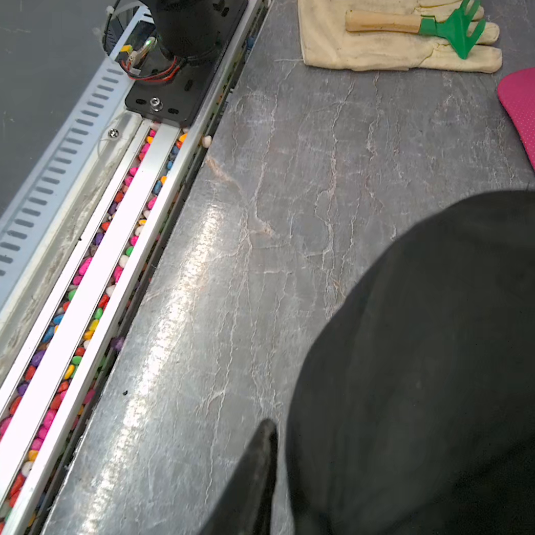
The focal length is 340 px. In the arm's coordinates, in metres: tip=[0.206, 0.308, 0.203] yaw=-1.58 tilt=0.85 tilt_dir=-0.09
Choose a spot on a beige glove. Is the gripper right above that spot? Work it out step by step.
Beige glove: at (333, 47)
Where the gripper would land: (293, 410)
Error right in the image ≈ 0.036 m
Error up in the image ≈ 0.361 m
Image right, in the arm's axes = (cos(yaw), sin(yaw)) = (cos(-1.58), sin(-1.58)) = (-0.009, -1.000)
Image up, in the arm's axes = (-sin(yaw), cos(yaw)) = (1.000, -0.009)
Move = error right * image right + error up * image up = 0.036 * (-0.009, -1.000) + 0.361 * (1.000, -0.009) = (0.361, -0.039) m
New position = tip + move = (0.206, 0.308) + (0.361, -0.039) = (0.567, 0.269) m
Distance to move = sqrt(0.361^2 + (-0.039)^2) = 0.363 m
Lined up (within 0.02 m)? 0.363 >= 0.02, so no
